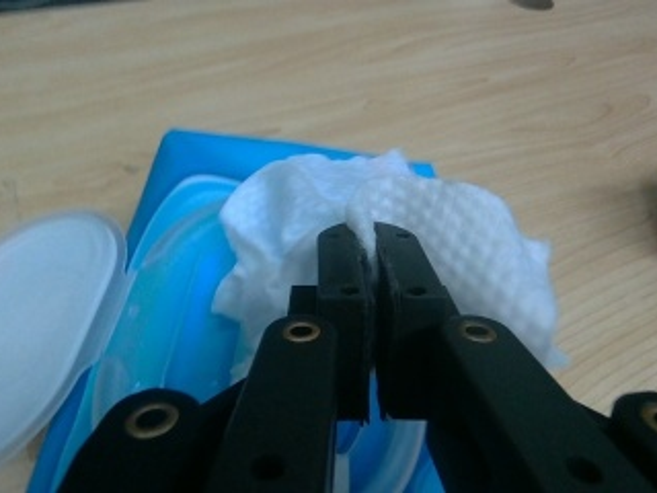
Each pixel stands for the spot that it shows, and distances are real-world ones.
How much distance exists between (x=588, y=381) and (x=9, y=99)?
1.198 ft

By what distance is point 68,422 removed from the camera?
109mm

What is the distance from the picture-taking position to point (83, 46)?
323 mm

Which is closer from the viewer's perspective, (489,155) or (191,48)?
(489,155)

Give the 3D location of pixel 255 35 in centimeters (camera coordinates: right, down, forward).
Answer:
(-5.8, -16.8, 35.5)

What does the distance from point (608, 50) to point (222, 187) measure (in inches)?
15.91

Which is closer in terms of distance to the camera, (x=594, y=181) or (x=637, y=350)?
(x=637, y=350)

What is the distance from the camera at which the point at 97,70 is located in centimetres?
30.7

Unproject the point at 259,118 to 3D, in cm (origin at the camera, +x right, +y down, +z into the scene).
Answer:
(-4.5, -8.4, 29.2)

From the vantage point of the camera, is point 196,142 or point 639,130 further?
point 639,130

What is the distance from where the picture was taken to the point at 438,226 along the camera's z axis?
0.122m

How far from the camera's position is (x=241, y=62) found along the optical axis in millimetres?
330

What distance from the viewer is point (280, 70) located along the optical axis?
1.074 feet

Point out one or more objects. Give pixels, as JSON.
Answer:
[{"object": "wet wipe", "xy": [421, 233]}]

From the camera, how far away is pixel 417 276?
8.4 centimetres

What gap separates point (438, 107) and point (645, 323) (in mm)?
186

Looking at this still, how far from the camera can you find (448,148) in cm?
29.1

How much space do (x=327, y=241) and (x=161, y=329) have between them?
50 mm
